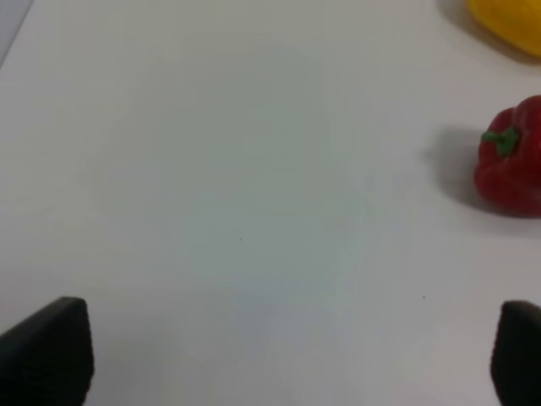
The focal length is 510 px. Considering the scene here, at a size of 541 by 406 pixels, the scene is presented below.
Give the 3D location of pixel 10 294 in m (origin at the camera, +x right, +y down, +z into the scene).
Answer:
(-0.160, 0.053, 0.313)

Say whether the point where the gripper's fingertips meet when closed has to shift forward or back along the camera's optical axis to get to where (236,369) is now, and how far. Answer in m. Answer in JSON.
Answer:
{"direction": "forward", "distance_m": 0.189}

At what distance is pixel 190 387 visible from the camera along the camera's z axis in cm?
30.5

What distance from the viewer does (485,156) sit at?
0.379 metres

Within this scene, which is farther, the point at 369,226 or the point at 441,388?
the point at 369,226

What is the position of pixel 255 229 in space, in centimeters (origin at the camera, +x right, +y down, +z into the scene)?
(-1.3, 1.6, 35.4)

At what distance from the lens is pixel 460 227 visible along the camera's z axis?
1.229ft

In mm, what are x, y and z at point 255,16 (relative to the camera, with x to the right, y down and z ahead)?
(-17, -161, 438)

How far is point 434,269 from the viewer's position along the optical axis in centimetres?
35.7

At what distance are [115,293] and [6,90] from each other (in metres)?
0.175

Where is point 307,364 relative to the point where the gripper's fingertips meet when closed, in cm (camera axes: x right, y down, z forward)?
(1.6, 6.8, 19.5)

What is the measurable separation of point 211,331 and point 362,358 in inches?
3.78

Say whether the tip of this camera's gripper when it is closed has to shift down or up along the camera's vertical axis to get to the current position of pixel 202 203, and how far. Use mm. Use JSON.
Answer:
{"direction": "up", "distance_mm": 32}

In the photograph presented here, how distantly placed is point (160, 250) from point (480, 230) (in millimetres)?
228

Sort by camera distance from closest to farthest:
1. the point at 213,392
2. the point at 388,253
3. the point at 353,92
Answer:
the point at 213,392 → the point at 388,253 → the point at 353,92

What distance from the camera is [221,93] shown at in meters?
0.397

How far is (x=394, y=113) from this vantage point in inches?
16.30

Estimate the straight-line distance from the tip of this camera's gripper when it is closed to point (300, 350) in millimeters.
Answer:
208

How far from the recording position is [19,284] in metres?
0.316

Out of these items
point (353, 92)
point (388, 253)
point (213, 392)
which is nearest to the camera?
point (213, 392)

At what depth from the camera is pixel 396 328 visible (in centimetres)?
33.4

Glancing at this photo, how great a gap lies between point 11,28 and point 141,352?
255 mm

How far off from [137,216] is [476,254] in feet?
0.779

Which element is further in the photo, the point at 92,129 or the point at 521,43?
the point at 521,43

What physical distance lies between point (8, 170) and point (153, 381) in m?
0.172

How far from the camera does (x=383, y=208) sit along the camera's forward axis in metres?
0.375
